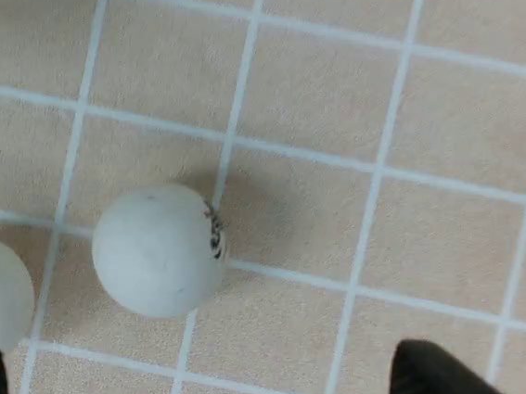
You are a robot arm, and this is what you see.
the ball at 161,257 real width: 37 millimeters
